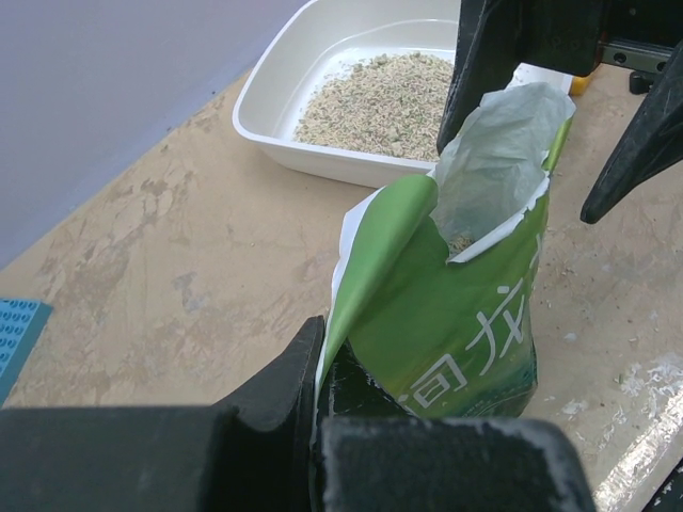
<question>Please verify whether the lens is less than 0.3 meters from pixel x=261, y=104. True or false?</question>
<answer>false</answer>
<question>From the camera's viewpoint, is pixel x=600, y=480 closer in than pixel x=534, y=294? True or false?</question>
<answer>true</answer>
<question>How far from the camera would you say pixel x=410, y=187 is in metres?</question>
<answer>0.120 meters</answer>
